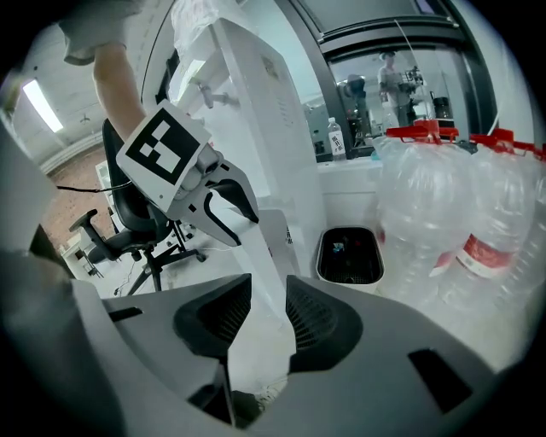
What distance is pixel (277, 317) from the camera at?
0.389 meters
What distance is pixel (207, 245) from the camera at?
1.013 meters
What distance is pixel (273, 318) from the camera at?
0.389 meters
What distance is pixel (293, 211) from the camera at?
0.288 meters
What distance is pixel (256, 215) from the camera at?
0.215 meters
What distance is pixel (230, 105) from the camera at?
0.219 meters
